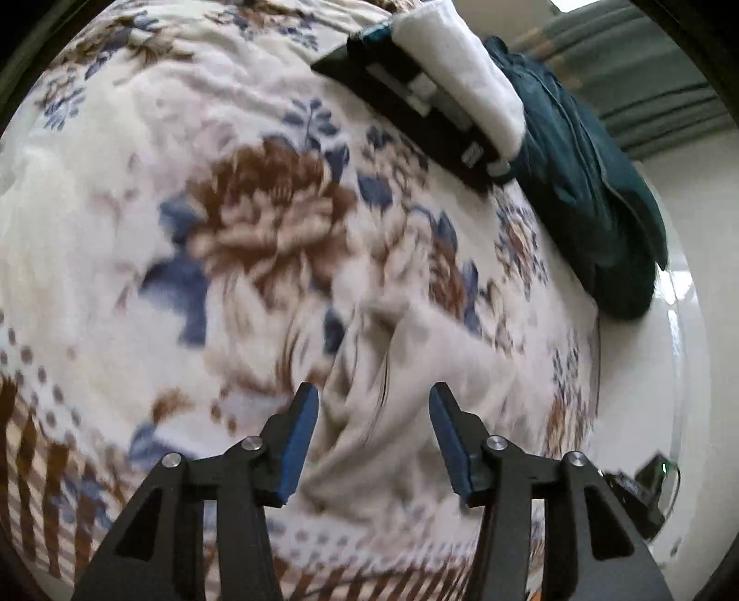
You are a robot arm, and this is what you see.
the folded white cloth at x=467, y=79 depth value - 24.8cm.
measured depth of point x=201, y=378 - 14.5cm.
Distance (the folded white cloth at x=467, y=79, point x=248, y=201) - 30.4cm.
depth reading for point x=160, y=362 - 13.3cm.
depth margin point x=431, y=281 over point x=248, y=201 - 10.0cm.
point x=213, y=428 z-depth - 14.2cm.
depth at point x=361, y=362 - 20.5cm.
